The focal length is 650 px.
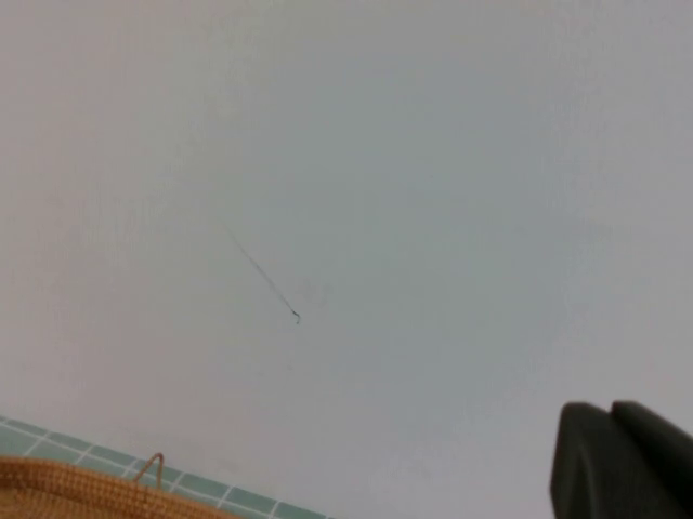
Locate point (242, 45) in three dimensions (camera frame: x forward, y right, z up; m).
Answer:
(0.453, -0.070, 0.157)

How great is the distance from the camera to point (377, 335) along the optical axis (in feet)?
1.679

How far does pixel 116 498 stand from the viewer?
54.5 cm

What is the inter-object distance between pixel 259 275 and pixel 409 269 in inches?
4.78

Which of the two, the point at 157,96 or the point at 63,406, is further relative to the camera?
the point at 63,406

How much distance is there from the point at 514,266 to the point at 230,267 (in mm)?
220

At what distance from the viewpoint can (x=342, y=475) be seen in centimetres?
57.8

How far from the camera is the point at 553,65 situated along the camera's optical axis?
0.399 meters

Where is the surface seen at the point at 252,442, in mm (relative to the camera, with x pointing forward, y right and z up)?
(587, -82, -151)

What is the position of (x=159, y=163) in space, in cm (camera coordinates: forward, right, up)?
(50.7, -14.2, 8.5)

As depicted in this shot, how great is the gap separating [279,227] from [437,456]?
0.753 ft

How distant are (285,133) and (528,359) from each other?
242 mm

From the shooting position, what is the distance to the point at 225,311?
1.775 feet

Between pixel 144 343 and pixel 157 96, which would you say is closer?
pixel 157 96

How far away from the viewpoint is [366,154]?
455mm

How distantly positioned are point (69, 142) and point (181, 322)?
0.169 metres

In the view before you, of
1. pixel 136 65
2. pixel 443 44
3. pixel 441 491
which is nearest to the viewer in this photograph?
pixel 443 44

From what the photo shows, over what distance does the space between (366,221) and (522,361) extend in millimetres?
156

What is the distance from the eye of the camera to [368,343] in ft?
1.694

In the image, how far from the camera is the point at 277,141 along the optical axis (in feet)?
1.542

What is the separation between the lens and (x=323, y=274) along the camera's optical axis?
50.2 cm

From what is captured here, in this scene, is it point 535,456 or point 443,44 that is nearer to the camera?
point 443,44

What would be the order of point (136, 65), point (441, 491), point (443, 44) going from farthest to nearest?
point (441, 491), point (136, 65), point (443, 44)
